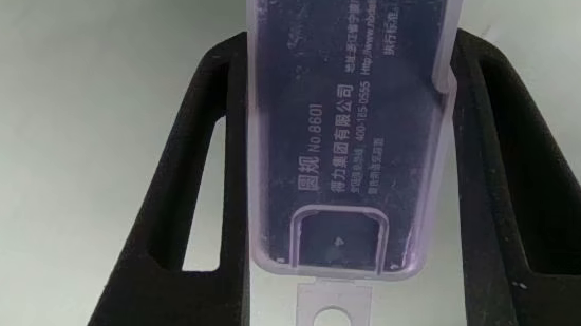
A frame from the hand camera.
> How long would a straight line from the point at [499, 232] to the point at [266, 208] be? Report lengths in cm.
approx 5.6 cm
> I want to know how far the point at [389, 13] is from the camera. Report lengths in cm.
Its depth is about 10.4 cm.
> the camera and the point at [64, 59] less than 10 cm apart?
No.
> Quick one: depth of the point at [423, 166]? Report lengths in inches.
Estimated at 4.8 in.
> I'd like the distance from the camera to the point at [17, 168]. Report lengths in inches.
That's 7.5 in.
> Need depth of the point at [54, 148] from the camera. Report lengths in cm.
Around 18.4 cm.
